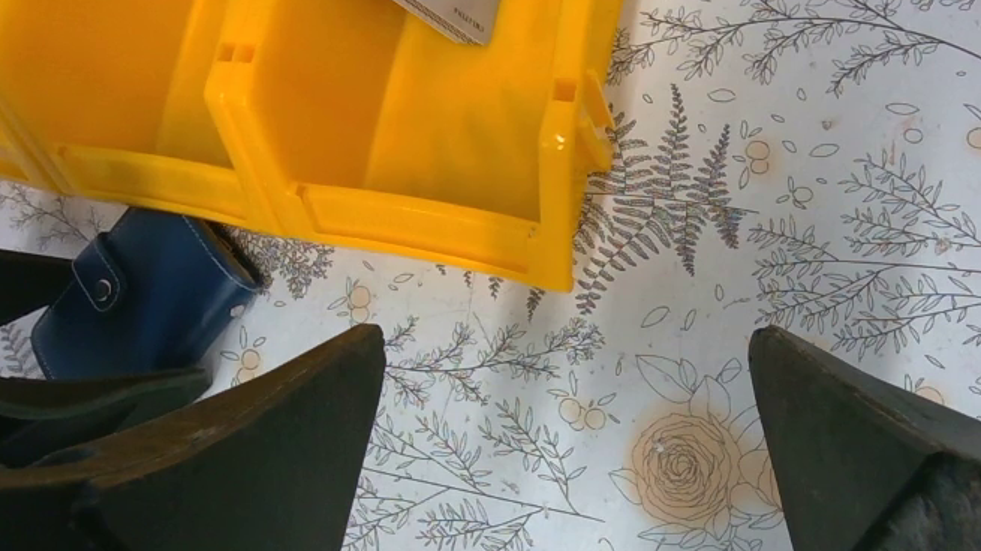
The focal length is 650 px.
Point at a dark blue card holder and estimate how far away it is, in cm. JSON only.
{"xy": [163, 286], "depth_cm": 28.0}
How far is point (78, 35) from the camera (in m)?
0.274
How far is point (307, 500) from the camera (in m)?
0.107
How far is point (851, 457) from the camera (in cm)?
9.6
